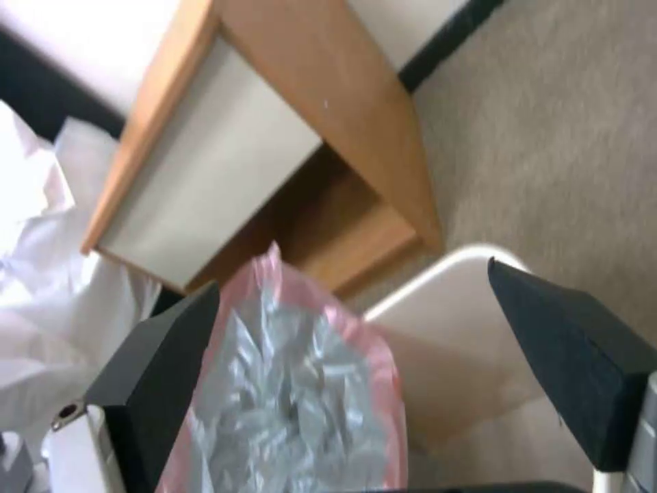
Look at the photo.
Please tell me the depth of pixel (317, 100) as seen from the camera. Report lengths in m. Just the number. 0.395
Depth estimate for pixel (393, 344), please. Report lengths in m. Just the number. 0.295
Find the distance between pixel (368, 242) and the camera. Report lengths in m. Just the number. 0.599
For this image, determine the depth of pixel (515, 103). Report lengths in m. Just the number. 0.545
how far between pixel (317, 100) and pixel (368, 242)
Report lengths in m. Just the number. 0.253
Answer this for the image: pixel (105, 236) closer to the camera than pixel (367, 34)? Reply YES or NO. YES.
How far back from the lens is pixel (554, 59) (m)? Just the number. 0.520
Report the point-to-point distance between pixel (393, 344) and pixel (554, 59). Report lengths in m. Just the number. 0.470
